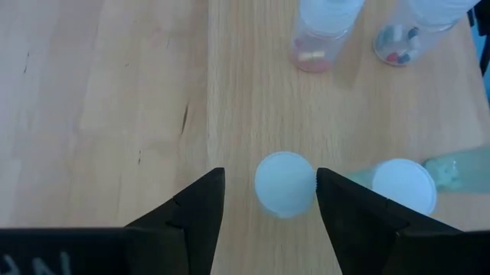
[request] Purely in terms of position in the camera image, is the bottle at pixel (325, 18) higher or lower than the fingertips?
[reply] higher
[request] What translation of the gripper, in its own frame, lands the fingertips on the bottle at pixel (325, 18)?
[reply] right 3.2 centimeters, then up 7.2 centimeters, then forward 5.1 centimeters
